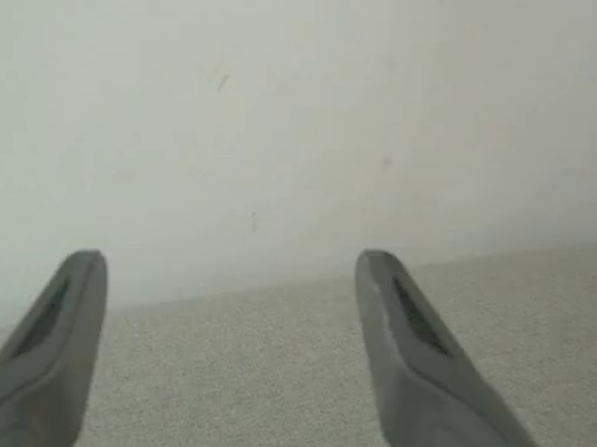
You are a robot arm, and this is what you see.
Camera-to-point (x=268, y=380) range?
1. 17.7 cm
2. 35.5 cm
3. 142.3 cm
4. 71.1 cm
2.
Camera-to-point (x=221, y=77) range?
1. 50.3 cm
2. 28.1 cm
1.
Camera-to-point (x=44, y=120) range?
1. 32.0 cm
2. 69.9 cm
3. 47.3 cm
3.
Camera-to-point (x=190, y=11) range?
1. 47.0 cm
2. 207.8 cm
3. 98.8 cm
1.
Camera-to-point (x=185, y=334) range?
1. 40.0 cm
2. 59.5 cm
1.
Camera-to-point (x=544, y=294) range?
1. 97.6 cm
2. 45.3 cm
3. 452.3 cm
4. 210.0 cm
2.
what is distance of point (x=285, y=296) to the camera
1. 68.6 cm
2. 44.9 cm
2.
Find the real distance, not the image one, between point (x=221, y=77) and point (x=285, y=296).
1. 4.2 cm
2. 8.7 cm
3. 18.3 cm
3.
